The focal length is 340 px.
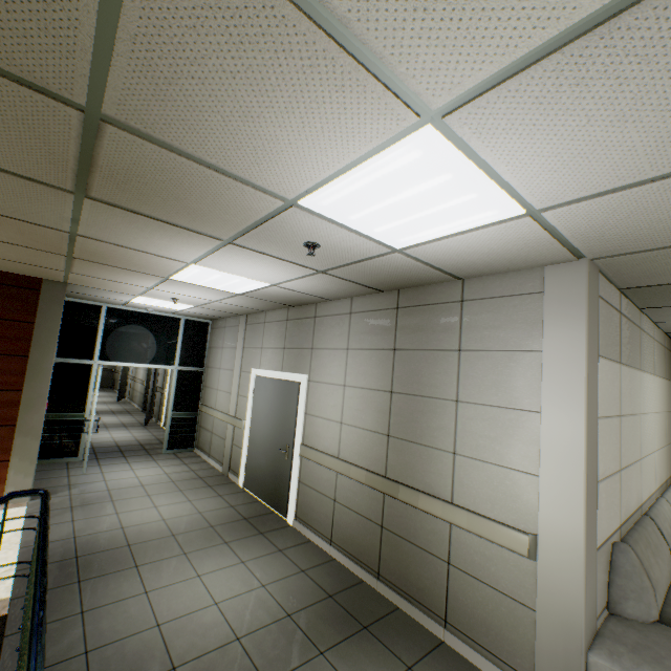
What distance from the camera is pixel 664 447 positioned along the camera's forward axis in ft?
16.2

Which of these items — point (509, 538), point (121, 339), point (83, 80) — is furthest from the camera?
point (121, 339)

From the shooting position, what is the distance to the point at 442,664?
2.73 meters

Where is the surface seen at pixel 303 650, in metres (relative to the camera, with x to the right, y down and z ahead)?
(-0.26, 2.58, 2.75)

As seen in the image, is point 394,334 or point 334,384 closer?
point 394,334

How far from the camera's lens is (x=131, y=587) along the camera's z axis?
3.31 meters

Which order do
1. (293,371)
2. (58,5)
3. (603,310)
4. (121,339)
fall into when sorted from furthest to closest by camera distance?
(121,339) → (293,371) → (603,310) → (58,5)

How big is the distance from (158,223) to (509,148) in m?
2.38

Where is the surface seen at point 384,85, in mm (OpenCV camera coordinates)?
(170, -872, 1170)

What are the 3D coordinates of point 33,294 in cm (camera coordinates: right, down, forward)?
(-453, -62, 502)

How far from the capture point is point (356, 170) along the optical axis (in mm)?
1667

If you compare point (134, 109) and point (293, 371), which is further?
point (293, 371)

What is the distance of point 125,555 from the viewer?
12.6 ft

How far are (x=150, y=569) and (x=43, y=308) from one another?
4.07 meters

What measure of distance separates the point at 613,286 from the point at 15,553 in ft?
22.3

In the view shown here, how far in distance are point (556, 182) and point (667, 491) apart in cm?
513

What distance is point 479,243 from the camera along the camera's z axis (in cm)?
242

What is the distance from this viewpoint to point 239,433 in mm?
6617

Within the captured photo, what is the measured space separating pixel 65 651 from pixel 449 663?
300 centimetres

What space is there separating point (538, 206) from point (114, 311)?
8.11 metres

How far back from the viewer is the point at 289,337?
18.6 ft

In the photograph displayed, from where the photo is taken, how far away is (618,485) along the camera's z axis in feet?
10.1

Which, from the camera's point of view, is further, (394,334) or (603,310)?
(394,334)
